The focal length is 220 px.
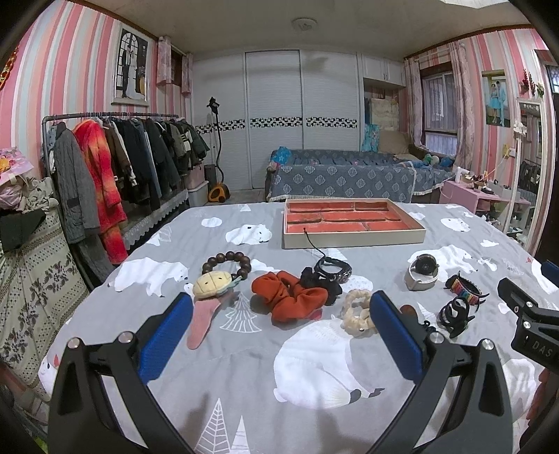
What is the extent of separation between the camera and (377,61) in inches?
106.72

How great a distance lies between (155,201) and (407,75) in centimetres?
428.0

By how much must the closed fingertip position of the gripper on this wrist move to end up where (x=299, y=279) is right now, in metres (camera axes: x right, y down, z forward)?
(0.029, 0.039, 0.177)

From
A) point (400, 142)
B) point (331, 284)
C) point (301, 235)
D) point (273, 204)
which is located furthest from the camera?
point (400, 142)

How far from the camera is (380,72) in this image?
110.72 inches

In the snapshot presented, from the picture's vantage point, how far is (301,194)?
69.15 inches

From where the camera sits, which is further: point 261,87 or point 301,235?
point 261,87

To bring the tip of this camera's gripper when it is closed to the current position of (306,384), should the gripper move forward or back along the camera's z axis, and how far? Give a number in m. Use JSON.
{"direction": "forward", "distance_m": 0.050}

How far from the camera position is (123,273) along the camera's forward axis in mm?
351

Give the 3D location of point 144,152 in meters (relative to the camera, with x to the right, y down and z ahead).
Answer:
(-1.108, -0.629, 1.420)

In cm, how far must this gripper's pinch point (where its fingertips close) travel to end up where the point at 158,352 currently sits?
8.2

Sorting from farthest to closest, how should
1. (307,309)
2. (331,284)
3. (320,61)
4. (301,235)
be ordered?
1. (320,61)
2. (301,235)
3. (331,284)
4. (307,309)

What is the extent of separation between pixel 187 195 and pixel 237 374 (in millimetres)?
2760

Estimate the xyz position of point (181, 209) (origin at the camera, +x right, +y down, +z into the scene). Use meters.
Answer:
(-1.225, -0.244, 2.488)

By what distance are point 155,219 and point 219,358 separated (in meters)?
2.002

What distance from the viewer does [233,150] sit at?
3.532 meters

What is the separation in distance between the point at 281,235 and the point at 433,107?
3.924 meters

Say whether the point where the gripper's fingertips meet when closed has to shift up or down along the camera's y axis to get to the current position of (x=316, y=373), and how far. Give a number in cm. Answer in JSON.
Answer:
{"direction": "down", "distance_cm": 12.1}

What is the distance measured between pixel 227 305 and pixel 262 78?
3.801 meters

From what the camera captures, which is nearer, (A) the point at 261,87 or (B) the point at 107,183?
(B) the point at 107,183

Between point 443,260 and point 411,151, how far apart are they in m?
3.713

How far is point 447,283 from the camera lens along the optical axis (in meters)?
0.276

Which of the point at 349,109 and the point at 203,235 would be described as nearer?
the point at 203,235

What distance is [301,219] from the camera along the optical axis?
0.585 m

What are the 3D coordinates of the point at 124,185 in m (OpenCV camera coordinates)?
(-1.199, -0.340, 1.324)

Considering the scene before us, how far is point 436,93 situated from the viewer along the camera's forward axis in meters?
2.323

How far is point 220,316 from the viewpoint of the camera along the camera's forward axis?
27.7 centimetres
